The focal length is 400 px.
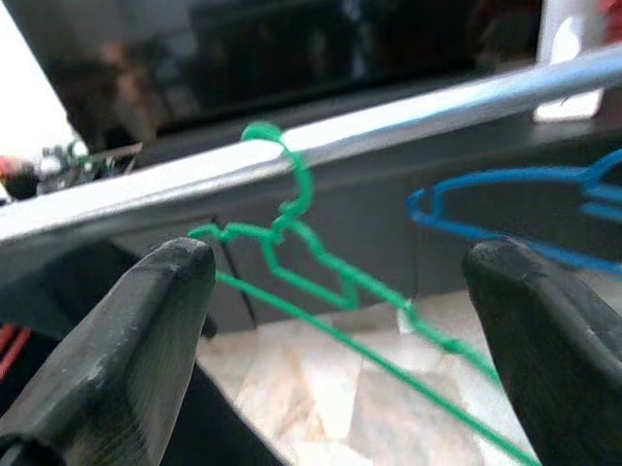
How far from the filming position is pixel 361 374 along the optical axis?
102.7 cm

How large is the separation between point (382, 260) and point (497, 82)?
25.48 inches

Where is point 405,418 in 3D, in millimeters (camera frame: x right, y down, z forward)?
(209, 433, 912)

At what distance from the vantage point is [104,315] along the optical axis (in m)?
0.063

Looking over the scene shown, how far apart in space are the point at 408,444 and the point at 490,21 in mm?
927

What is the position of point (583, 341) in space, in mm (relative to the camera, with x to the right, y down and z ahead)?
(42, 17, 61)

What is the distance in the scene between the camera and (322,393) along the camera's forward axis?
3.317 ft

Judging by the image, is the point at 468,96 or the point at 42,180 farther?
the point at 42,180

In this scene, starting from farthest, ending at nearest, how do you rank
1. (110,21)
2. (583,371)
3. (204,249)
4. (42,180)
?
(42,180) > (110,21) > (204,249) > (583,371)

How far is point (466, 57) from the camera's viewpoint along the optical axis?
86.1 centimetres

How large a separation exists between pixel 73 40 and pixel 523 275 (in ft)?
3.290

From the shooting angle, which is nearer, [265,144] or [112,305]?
[112,305]

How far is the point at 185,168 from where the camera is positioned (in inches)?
7.77

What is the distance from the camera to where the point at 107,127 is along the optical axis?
91.8 centimetres

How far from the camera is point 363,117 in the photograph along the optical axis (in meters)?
0.190

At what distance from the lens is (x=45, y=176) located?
102.9 cm

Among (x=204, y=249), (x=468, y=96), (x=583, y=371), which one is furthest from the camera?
(x=468, y=96)

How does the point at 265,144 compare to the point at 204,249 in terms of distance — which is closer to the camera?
the point at 204,249

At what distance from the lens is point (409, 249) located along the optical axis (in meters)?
0.802

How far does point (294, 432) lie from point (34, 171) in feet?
3.270

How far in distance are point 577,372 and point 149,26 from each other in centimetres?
94.3

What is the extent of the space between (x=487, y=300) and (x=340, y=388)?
0.998m

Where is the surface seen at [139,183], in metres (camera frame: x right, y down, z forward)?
(-0.089, -0.025, 0.198)
